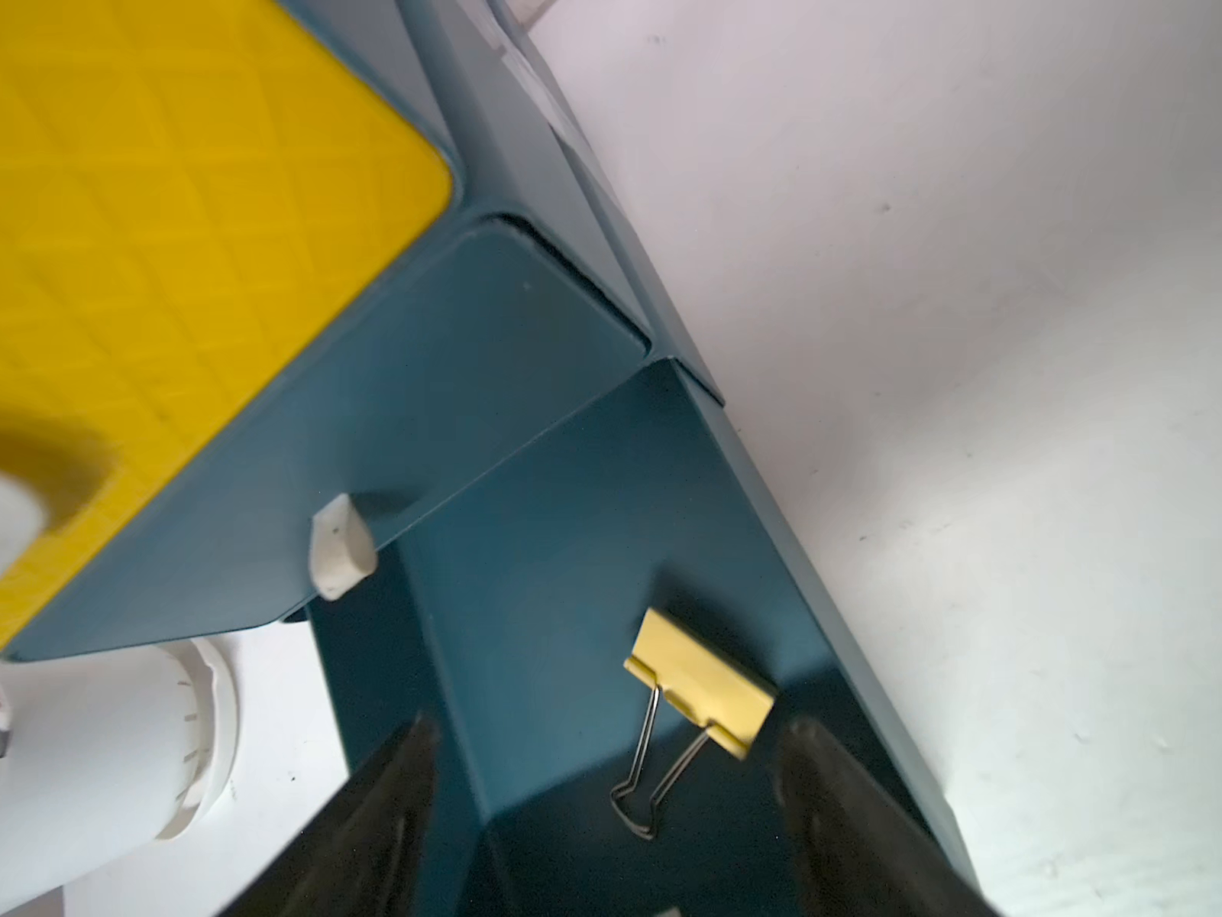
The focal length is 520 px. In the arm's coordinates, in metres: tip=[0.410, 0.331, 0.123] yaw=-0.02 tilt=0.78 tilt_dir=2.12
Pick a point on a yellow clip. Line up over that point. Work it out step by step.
Yellow clip: pixel (719, 698)
Where the gripper would land: (738, 654)
Error right in the image ≈ -0.007 m
Error up in the image ≈ -0.014 m
Image right, in the arm's axes = (cos(yaw), sin(yaw)) = (cos(-0.02), sin(-0.02)) = (1.000, -0.020)
Image up, in the arm's axes = (-sin(yaw), cos(yaw)) = (0.020, 1.000)
Move = error right × image right + error up × image up = -0.007 × (1.000, -0.020) + (-0.014) × (0.020, 1.000) = (-0.007, -0.014) m
Target = tip + move = (0.410, 0.331) + (-0.007, -0.014) = (0.403, 0.317) m
Distance to move = √((-0.007)² + (-0.014)²) = 0.016 m
Lined up already (within 0.02 m)? 0.016 < 0.02, so yes
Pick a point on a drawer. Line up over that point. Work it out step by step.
Drawer: pixel (480, 341)
Where the gripper would land: (738, 654)
Error right in the image ≈ -0.022 m
Error up in the image ≈ 0.073 m
Image right, in the arm's axes = (cos(yaw), sin(yaw)) = (cos(-0.02), sin(-0.02)) = (1.000, -0.020)
Image up, in the arm's axes = (-sin(yaw), cos(yaw)) = (0.020, 1.000)
Move = error right × image right + error up × image up = -0.022 × (1.000, -0.020) + 0.073 × (0.020, 1.000) = (-0.021, 0.073) m
Target = tip + move = (0.410, 0.331) + (-0.021, 0.073) = (0.389, 0.404) m
Distance to move = √((-0.021)² + 0.073²) = 0.076 m
Lined up already (within 0.02 m)? 0.076 ≥ 0.02, so no
